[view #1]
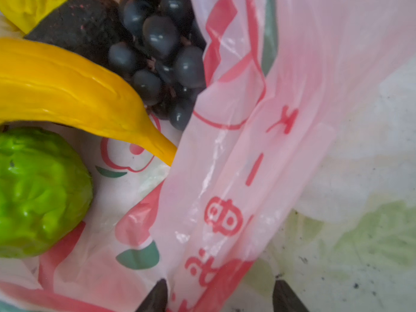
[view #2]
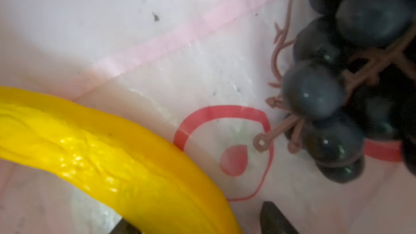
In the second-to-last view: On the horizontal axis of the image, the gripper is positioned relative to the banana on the right.
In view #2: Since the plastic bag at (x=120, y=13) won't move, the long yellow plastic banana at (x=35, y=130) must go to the right in the image to meet it.
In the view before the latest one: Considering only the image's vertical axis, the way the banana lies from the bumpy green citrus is up.
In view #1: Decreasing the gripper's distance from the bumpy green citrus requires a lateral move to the left.
